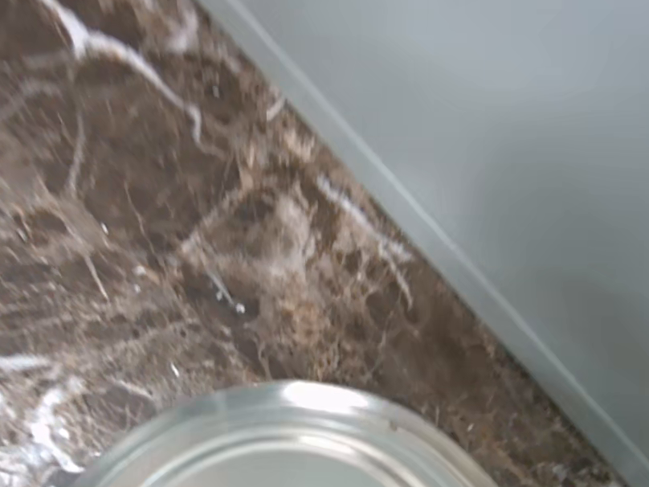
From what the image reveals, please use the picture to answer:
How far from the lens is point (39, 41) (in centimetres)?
21.9

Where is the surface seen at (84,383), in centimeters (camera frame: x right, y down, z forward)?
(-8.6, 4.7, 18.2)

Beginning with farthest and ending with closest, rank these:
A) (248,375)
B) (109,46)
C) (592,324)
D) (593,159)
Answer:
1. (109,46)
2. (248,375)
3. (592,324)
4. (593,159)

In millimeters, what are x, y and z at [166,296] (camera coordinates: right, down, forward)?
(-59, 19, 197)

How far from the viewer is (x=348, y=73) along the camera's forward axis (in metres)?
0.187

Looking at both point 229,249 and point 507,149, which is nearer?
point 507,149

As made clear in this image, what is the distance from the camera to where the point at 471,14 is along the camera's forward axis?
137 mm

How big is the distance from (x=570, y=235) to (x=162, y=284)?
135 millimetres

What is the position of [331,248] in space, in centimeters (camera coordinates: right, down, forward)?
(0.2, 0.3, 21.4)

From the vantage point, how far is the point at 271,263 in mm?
208

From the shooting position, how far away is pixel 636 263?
14.2cm

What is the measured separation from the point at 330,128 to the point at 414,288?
0.066m

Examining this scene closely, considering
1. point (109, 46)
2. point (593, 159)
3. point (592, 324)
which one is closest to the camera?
point (593, 159)

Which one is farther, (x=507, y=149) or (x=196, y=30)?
(x=196, y=30)

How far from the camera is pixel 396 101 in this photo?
0.581ft

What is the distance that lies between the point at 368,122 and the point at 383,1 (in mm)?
45

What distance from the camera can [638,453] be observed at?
0.188 metres

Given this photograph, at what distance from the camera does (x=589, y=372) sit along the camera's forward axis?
0.599 feet

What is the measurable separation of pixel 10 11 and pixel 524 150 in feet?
0.661

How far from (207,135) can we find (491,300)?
0.124 metres

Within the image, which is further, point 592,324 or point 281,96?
point 281,96

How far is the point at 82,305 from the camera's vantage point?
190mm

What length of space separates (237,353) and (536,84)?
0.123 m
